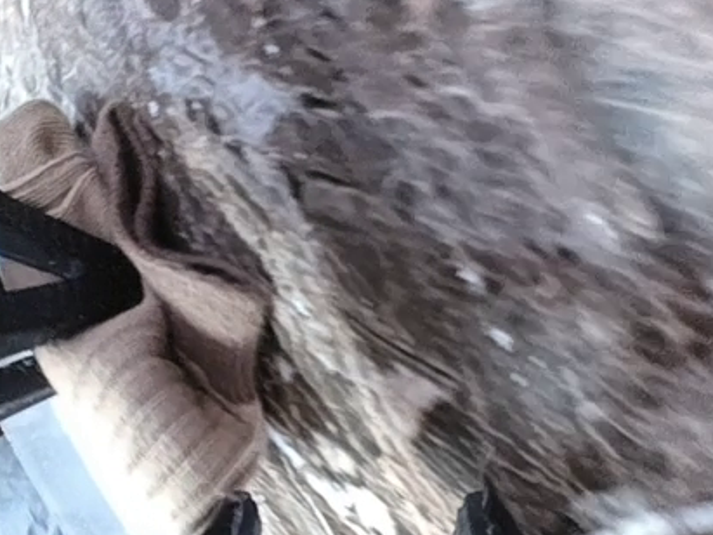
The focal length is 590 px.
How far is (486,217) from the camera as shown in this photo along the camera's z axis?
7.0cm

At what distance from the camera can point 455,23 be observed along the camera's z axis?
0.063 metres

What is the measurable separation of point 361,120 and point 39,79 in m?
0.122

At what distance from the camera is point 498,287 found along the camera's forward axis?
7.3cm

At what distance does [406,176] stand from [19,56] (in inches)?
5.76

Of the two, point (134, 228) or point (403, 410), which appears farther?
point (134, 228)

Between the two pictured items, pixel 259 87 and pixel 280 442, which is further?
pixel 280 442

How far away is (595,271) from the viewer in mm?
63

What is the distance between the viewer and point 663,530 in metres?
0.067

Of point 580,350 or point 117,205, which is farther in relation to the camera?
point 117,205

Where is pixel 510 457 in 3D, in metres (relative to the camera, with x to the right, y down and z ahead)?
(0.023, 0.027, 0.081)

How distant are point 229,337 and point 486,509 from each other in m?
0.062

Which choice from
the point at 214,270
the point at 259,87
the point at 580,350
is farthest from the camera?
the point at 214,270

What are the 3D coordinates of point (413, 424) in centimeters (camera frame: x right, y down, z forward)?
(0.9, 2.5, 9.4)

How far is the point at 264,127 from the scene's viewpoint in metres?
0.092

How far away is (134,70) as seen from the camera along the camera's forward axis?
0.112m

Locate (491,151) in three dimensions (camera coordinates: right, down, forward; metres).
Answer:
(0.016, -0.013, 0.067)

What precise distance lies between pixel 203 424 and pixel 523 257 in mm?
71

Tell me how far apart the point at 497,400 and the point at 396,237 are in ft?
0.087

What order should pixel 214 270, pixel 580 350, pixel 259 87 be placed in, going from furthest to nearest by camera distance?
1. pixel 214 270
2. pixel 259 87
3. pixel 580 350

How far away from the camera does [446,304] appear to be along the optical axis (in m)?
0.080

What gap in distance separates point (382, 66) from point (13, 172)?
0.094 meters

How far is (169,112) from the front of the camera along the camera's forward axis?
0.358 ft
